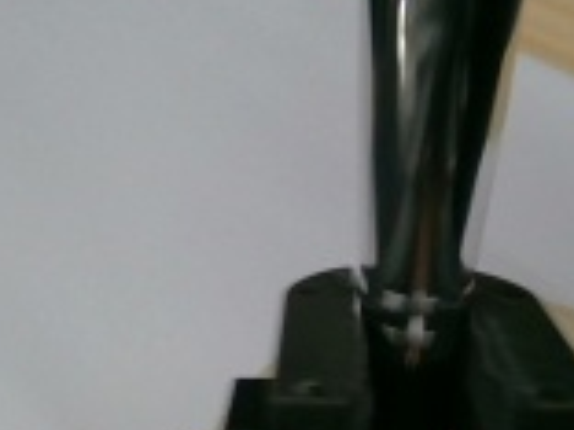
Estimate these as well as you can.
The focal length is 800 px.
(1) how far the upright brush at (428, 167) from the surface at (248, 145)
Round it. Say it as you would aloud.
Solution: Eight inches.
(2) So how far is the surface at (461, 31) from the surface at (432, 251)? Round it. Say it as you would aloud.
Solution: One inch.
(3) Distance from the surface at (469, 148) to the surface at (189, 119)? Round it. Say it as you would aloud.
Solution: Nine inches.
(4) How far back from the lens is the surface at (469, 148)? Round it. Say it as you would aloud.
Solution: Three inches.
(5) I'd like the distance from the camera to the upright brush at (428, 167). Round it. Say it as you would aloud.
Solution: Three inches.
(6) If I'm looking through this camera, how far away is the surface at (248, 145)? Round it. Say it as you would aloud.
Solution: Eleven inches.
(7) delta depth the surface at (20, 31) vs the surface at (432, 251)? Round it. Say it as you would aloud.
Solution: Ten inches.
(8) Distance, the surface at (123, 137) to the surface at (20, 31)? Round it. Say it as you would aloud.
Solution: Three inches.
